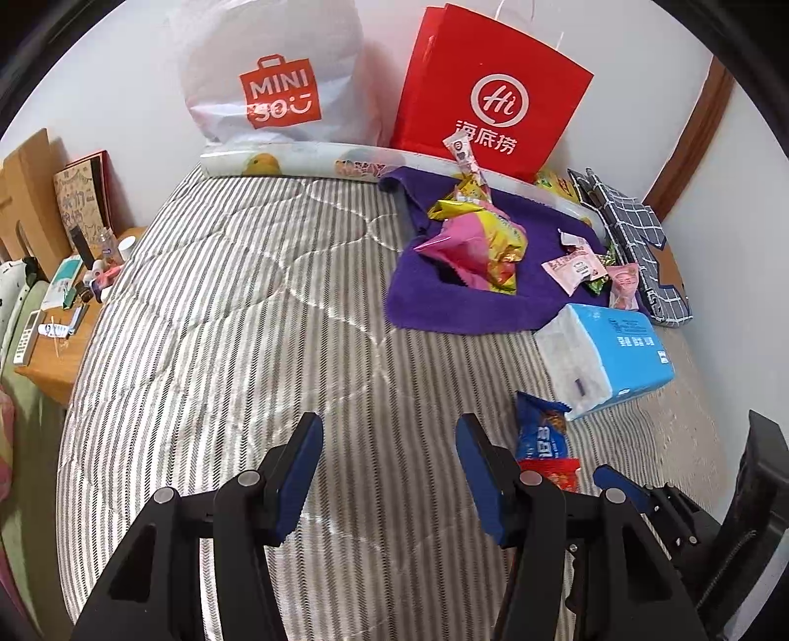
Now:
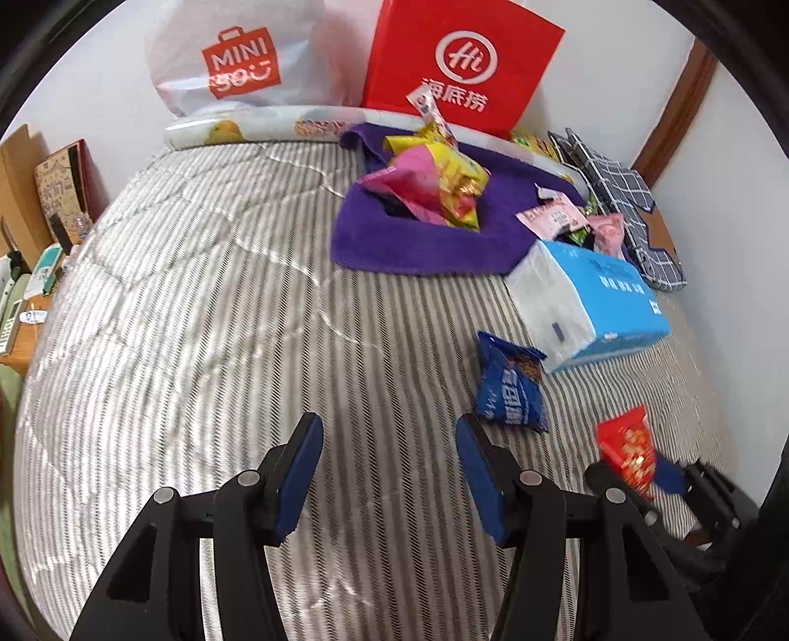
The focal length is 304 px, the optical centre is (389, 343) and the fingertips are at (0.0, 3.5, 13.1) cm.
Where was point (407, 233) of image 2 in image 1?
[456, 298]
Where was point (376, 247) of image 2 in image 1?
[428, 309]
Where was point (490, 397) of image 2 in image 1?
[527, 451]
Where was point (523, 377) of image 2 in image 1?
[554, 432]
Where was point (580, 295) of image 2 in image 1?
[601, 357]
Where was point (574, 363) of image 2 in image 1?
[591, 412]
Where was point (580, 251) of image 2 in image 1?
[602, 311]
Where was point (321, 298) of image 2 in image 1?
[380, 356]
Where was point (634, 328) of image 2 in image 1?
[644, 381]
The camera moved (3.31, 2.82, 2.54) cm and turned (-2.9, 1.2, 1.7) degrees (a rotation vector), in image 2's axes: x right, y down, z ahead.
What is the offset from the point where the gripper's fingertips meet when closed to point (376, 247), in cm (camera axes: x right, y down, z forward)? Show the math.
Same point in image 1: (428, 309)
Lens distortion: small
Without the rotation = (428, 309) rotated by (2.9, -1.2, -1.7) degrees = (421, 292)
Shift in x = 421 - 376 = 45 px
Pixels from centre = 421 - 389 = 32 px
Depth = (focal length * move right - pixels from centre * move ahead) / shift = (304 * 3.31 - 32 * 2.54) / 45 = (1006.24 - 81.28) / 45 = 924.96 / 45 = 20.6 cm
Right of the camera ~ -1.0 cm
Down from the camera ~ -6.7 cm
Offset = (right, down, depth) - fingertips = (-1.0, -6.7, 20.6) - (0.0, 3.5, 13.1) = (-1.0, -10.2, 7.5) cm
Between the fingers? no
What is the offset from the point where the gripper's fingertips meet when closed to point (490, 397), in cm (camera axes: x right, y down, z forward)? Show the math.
Same point in image 1: (527, 451)
Lens distortion: too large to triangulate
Estimated depth ~ 16.7 cm
Right of the camera ~ 5.8 cm
Down from the camera ~ 3.1 cm
Offset = (right, down, depth) - fingertips = (5.8, 3.1, 16.7) - (0.0, 3.5, 13.1) = (5.8, -0.4, 3.6) cm
Between the fingers? no
